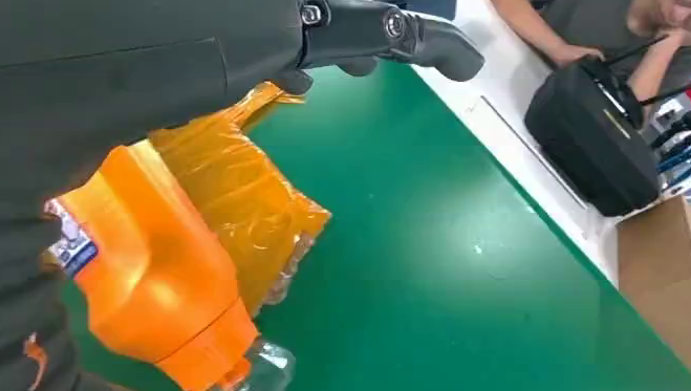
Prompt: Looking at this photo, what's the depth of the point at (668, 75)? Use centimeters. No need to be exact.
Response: Relative to the camera, the point at (668, 75) sits at a depth of 90 centimeters.

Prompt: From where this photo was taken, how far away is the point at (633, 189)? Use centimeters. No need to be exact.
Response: The point at (633, 189) is at a depth of 72 centimeters.

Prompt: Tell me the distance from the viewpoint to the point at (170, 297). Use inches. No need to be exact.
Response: From the viewpoint of this photo, the point at (170, 297) is 9 inches away.

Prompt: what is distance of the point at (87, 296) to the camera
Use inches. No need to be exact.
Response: The range from the camera to the point at (87, 296) is 10 inches.

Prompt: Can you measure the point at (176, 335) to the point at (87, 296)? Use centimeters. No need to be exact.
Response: The actual distance between the point at (176, 335) and the point at (87, 296) is close to 5 centimeters.

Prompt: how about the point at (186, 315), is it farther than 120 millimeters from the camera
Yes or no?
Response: Yes.

